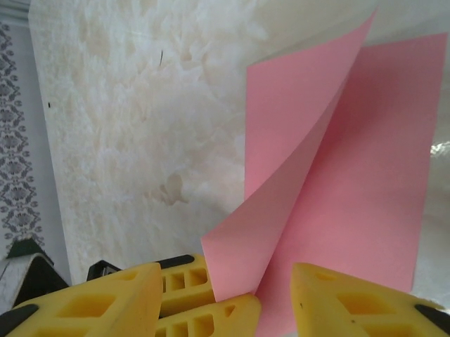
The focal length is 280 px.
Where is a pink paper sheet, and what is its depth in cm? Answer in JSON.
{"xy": [354, 224], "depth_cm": 12.8}
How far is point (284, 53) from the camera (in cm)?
14.4
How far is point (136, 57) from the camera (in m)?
0.260
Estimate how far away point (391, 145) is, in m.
0.112
